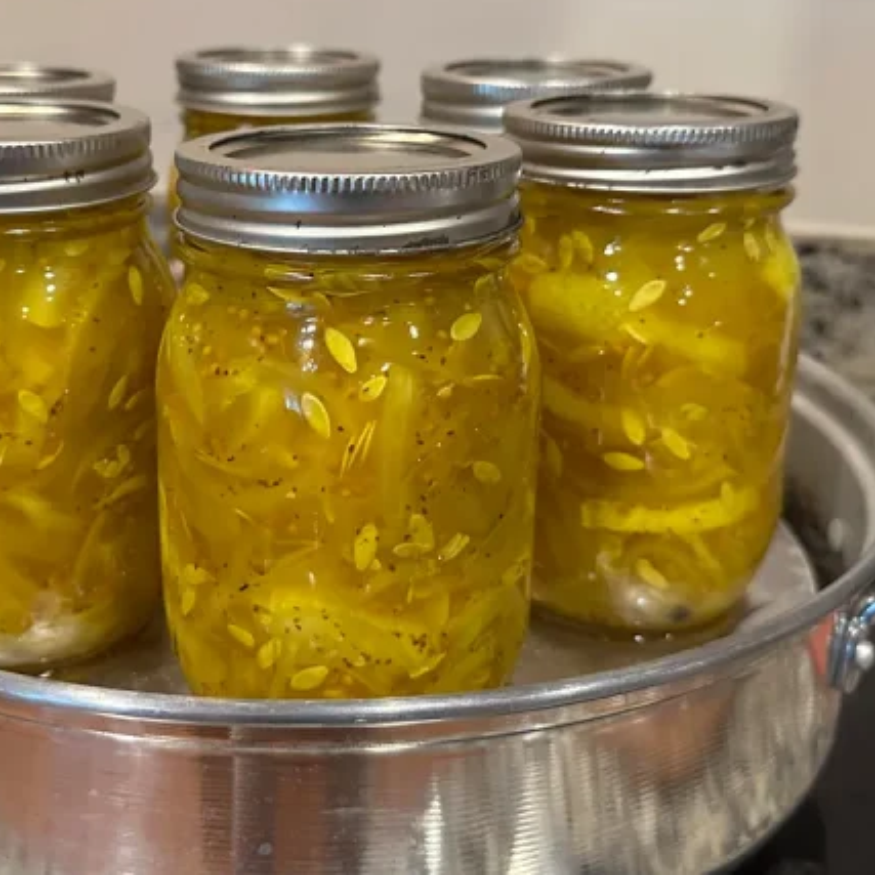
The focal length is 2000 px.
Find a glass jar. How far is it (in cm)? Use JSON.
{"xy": [1, 373], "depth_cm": 45.6}
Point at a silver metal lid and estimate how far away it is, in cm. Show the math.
Position in the image: (347, 189)
Edge pixels: (179, 189), (515, 189)
Apparent size = 515 - 179 = 336 px
Physical size ≈ 6.9 cm
Distance from the camera = focal length × physical size / apparent size = 2000 × 6.9 / 336 = 41.1 cm
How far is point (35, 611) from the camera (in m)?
0.47
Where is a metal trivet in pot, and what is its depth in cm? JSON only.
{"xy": [156, 654], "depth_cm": 50.5}
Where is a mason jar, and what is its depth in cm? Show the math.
Position in the image: (347, 417)
Edge pixels: (347, 126), (347, 695)
Apparent size = 695 - 126 = 569 px
Physical size ≈ 12.2 cm
Distance from the camera = focal length × physical size / apparent size = 2000 × 12.2 / 569 = 42.9 cm
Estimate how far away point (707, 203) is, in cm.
46.4
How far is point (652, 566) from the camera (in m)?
0.49
